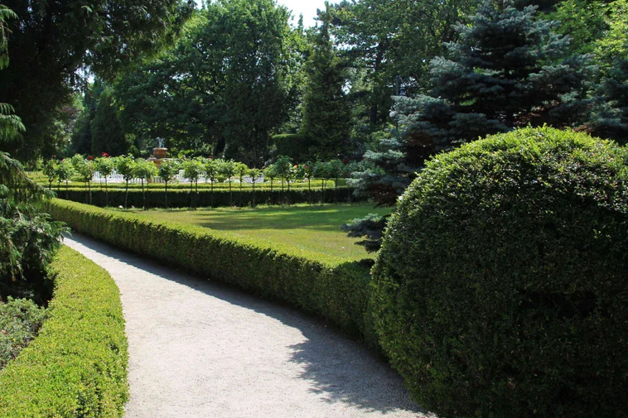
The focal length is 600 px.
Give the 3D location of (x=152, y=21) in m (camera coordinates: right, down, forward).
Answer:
(-2.94, -3.41, 10.90)

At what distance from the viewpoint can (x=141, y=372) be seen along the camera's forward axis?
608cm

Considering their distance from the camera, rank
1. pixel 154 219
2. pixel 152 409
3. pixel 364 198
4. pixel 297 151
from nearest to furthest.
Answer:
pixel 152 409, pixel 364 198, pixel 154 219, pixel 297 151

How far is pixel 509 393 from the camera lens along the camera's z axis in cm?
359

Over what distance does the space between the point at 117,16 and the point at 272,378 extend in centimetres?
759

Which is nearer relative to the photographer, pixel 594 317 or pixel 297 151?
pixel 594 317

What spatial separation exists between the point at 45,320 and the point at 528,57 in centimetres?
595

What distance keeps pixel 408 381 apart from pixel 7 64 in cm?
664

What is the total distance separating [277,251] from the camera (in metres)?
8.85

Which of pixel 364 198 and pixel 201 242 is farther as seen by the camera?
pixel 201 242

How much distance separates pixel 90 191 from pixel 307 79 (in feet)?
70.4

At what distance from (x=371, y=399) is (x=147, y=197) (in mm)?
18703

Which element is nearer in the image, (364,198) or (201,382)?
(201,382)

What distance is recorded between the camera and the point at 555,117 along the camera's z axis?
688 centimetres

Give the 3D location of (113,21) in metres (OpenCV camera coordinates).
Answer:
(-3.56, -3.31, 10.56)

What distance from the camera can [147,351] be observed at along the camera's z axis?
22.2 feet

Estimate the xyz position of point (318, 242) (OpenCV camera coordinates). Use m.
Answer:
(0.10, 0.75, 13.59)

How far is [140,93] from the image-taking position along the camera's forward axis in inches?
1751

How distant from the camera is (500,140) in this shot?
4095 millimetres

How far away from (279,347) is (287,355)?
13.3 inches

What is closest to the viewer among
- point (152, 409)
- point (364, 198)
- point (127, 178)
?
point (152, 409)

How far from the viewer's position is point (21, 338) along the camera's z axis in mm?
5414

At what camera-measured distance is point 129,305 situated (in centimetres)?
895
